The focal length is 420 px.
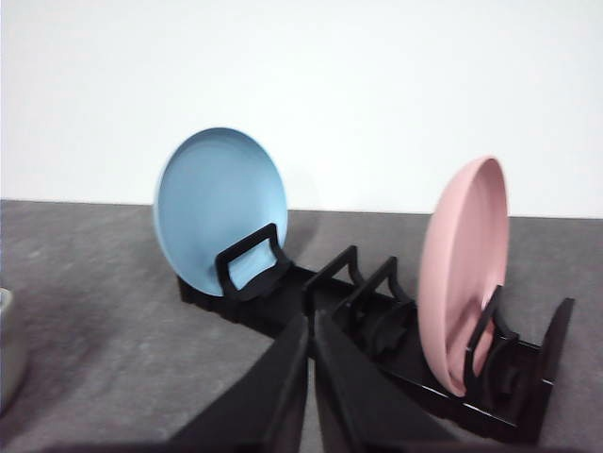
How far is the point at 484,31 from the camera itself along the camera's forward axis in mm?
613

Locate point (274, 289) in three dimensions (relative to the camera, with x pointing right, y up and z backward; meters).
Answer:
(-0.044, -0.079, -0.529)

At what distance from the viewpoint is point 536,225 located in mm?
683

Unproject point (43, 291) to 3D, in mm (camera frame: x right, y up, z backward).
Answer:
(-348, -86, -560)

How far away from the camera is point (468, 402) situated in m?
0.349

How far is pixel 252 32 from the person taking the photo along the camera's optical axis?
0.671 meters

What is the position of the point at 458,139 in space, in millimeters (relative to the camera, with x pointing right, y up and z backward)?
(237, 137, -681)

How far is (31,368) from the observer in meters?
0.432

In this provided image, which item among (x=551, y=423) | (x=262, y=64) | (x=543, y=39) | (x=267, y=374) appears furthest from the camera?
(x=262, y=64)

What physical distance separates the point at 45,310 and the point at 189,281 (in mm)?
204

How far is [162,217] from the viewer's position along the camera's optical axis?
1.471 feet

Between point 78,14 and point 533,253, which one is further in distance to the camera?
point 78,14

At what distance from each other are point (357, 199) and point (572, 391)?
443 millimetres

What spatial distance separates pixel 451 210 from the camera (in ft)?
0.968

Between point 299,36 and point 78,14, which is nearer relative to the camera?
point 299,36

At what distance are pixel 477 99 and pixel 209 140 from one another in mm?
413

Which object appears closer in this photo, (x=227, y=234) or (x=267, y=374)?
(x=267, y=374)

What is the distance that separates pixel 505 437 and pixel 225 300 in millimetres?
303

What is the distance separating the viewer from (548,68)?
61.7 cm

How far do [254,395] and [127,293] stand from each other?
0.523 meters

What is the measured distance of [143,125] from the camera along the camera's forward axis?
2.519ft

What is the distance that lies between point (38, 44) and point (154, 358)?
0.625 m

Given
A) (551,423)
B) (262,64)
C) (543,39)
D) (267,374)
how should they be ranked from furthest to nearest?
(262,64)
(543,39)
(551,423)
(267,374)
